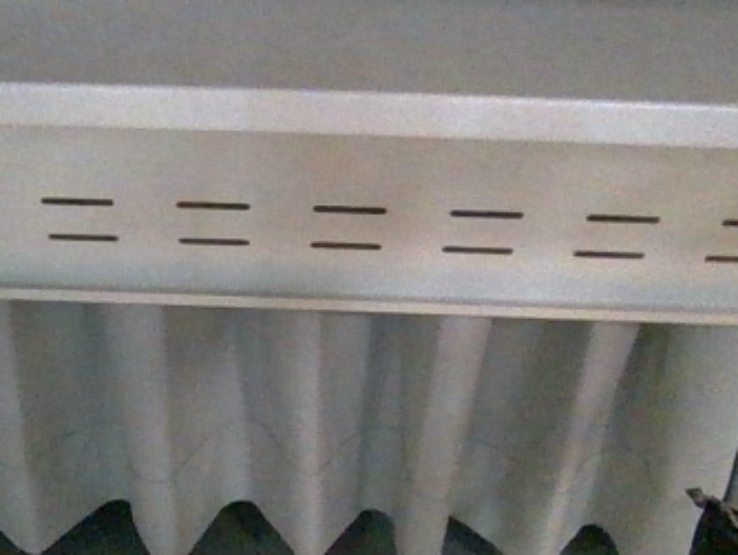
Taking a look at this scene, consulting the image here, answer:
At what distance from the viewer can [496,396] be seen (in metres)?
0.784

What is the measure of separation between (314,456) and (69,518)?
0.815 feet

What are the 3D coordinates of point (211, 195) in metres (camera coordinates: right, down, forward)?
(-0.089, -0.046, 0.490)

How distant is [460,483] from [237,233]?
0.419 metres

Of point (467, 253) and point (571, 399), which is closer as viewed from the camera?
point (467, 253)

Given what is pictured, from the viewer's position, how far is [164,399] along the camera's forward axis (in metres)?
0.704

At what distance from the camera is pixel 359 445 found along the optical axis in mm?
778

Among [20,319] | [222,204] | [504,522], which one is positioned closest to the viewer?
[222,204]

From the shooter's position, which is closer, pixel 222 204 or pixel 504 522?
pixel 222 204

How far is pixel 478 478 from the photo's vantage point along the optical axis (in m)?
0.825

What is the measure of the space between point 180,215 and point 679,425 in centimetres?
44.5

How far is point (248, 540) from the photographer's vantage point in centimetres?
82.2

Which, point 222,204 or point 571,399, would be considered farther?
point 571,399

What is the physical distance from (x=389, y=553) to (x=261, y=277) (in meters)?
0.402

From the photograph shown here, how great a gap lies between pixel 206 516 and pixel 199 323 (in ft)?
0.668

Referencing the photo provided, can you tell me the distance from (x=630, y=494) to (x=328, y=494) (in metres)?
0.258

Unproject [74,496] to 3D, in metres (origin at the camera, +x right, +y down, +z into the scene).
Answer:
(-0.269, 0.200, 0.770)

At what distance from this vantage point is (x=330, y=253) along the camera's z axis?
0.528 m

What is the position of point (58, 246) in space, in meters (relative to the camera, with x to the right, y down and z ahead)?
(-0.182, -0.019, 0.501)

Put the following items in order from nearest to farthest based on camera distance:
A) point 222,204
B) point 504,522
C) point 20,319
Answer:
1. point 222,204
2. point 20,319
3. point 504,522

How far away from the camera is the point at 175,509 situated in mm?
757

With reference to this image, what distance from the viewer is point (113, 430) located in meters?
0.751

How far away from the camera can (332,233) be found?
0.517 metres
